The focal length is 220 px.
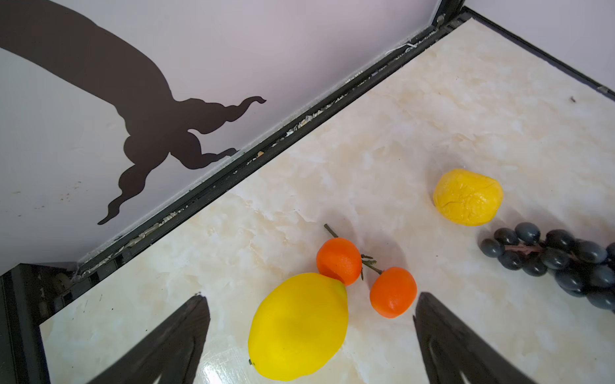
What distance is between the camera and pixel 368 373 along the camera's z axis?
0.662 feet

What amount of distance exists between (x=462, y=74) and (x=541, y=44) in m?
0.159

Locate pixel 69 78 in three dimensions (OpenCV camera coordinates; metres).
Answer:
(-0.176, -0.078, 0.161)

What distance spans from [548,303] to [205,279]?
1.106 feet

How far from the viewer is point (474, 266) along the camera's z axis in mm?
227

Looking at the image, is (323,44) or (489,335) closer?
(489,335)

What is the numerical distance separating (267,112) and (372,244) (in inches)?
8.41

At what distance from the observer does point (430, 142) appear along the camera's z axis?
0.916ft

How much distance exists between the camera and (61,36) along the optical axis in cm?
14.3

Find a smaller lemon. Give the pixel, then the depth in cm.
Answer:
(467, 197), 20.6 cm

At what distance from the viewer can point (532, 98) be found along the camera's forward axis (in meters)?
0.297

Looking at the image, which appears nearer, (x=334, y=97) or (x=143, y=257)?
(x=143, y=257)

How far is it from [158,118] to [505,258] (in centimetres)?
37.1

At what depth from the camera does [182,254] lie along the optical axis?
24.3cm

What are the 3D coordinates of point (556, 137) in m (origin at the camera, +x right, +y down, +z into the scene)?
(0.315, -0.065, 0.275)

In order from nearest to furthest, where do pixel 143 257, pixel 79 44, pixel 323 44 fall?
pixel 79 44 → pixel 143 257 → pixel 323 44

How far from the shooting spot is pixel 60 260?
0.263 m

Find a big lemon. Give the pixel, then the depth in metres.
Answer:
[297, 326], 0.170 metres

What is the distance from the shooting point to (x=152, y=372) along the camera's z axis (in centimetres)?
6.7
